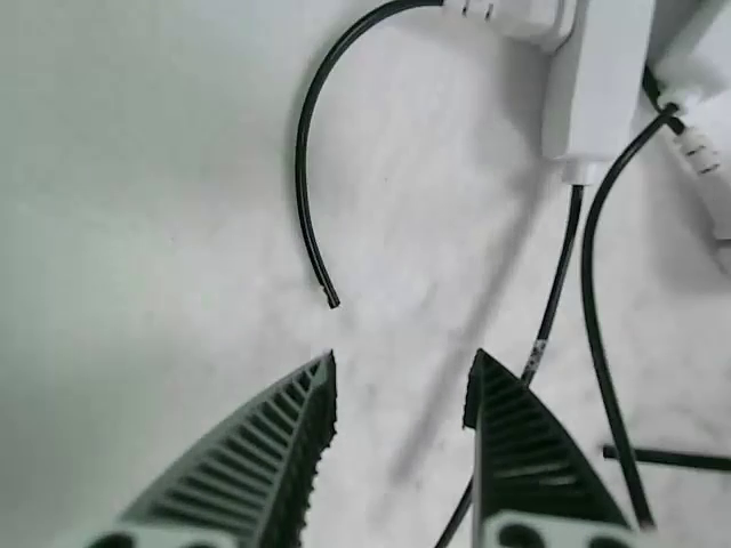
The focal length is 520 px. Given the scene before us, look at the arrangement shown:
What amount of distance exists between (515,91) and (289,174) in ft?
0.257

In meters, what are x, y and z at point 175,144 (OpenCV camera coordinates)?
(-0.053, -0.036, 0.152)

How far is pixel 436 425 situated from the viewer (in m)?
0.180

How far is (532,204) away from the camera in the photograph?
17.6 centimetres

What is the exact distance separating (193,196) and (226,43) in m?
0.045

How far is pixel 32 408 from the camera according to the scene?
170 mm

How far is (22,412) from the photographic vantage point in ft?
0.559

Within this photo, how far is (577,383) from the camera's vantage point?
0.178m

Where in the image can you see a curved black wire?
[299, 160]

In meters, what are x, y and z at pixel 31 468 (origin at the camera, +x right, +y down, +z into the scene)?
(-0.111, 0.068, 0.177)

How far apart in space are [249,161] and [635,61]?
0.113 meters

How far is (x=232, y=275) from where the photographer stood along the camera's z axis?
0.163 m

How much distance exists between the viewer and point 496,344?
6.98 inches

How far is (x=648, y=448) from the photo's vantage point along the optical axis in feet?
0.617
